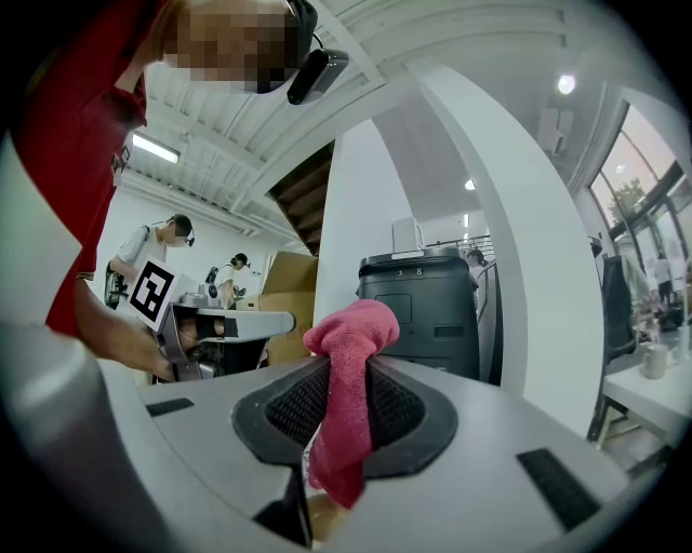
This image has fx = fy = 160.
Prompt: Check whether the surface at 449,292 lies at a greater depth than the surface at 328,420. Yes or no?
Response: yes

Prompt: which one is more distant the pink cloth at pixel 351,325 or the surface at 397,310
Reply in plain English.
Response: Of the pink cloth at pixel 351,325 and the surface at 397,310, the camera is farther from the surface at 397,310.

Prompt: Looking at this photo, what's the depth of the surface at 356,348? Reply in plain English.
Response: From the viewpoint of this photo, the surface at 356,348 is 3.9 in away.

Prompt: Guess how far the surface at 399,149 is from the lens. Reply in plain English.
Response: The surface at 399,149 is at a depth of 101.2 in.

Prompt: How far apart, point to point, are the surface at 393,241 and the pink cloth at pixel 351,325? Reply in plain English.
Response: From the surface at 393,241 to the pink cloth at pixel 351,325 it is 73.7 in.

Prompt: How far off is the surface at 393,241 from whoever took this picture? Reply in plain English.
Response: In this image, the depth of the surface at 393,241 is roughly 72.7 in.

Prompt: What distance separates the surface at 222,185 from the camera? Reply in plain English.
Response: The picture puts the surface at 222,185 at a depth of 81.4 in.

